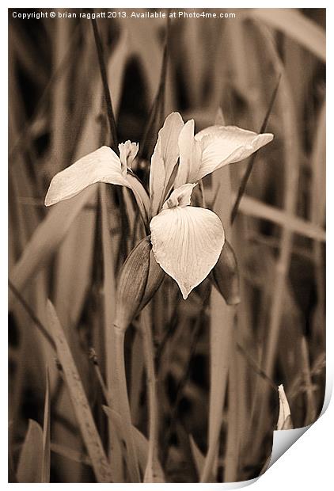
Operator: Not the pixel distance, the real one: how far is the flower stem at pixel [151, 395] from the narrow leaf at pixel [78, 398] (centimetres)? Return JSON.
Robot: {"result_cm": 3.1}
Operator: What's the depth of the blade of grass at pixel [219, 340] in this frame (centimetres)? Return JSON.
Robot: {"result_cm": 38.3}
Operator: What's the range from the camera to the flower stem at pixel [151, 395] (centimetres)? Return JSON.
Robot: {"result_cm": 38.2}
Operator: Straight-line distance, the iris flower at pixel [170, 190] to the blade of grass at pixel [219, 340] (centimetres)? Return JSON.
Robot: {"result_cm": 6.7}
